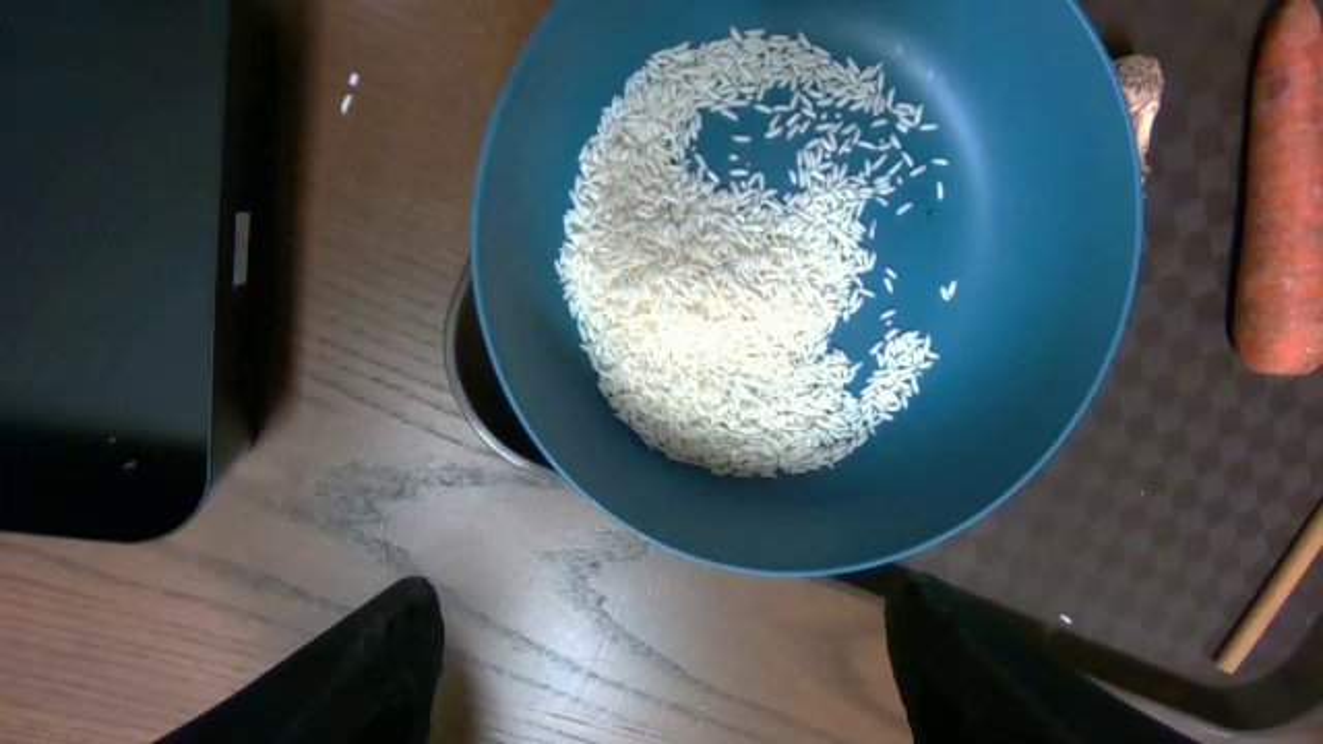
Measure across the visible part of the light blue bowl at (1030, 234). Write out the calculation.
True span ≈ 19.8 cm
Opposite edges: (476, 287), (1133, 287)
Span in the image = 1133 - 476 = 657 px
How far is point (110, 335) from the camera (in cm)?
22.8
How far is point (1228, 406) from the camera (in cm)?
27.2
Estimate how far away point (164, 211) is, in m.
0.222
